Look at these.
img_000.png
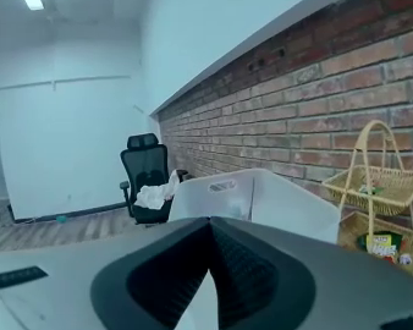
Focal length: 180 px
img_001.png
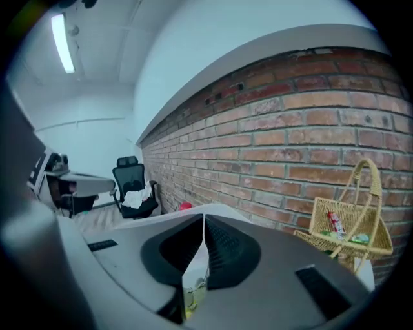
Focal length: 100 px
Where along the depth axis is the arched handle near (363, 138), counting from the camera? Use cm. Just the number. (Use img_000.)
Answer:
27
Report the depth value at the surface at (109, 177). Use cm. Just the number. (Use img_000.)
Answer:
261
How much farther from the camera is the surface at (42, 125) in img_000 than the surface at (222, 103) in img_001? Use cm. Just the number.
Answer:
174
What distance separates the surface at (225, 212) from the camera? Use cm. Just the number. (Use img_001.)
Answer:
20
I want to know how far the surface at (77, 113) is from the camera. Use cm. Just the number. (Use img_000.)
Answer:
230
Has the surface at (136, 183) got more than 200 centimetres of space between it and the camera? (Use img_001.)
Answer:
nope
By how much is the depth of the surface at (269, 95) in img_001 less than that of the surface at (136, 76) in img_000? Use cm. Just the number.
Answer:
224
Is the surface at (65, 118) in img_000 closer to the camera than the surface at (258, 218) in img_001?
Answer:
nope
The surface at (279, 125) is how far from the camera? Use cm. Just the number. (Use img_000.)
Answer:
68
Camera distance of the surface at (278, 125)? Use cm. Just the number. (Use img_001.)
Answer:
26
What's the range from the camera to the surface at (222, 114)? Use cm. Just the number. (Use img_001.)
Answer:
41
